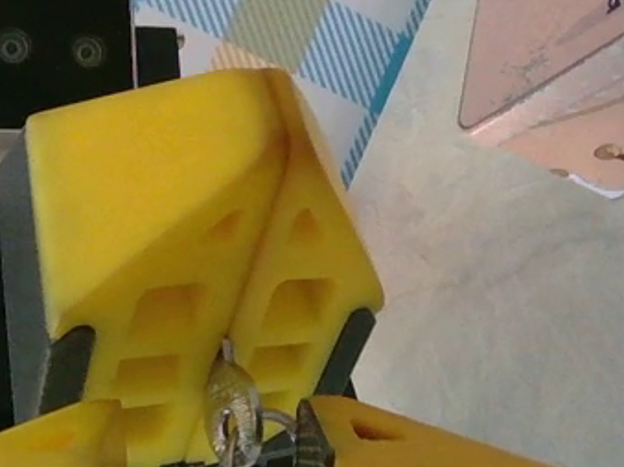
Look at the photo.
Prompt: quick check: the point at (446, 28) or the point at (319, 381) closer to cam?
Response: The point at (319, 381) is nearer.

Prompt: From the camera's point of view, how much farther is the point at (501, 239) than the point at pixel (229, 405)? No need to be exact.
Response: Roughly 35 centimeters farther from the camera.

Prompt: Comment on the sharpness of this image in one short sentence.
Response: The image is somewhat soft and grainy, with little fine detail.

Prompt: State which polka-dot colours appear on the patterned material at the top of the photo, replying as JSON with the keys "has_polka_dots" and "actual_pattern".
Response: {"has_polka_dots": false, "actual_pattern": "checked, with blue striped squares and beige or tan squares on white"}

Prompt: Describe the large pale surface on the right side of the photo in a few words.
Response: Pale, greyish, faintly mottled surface

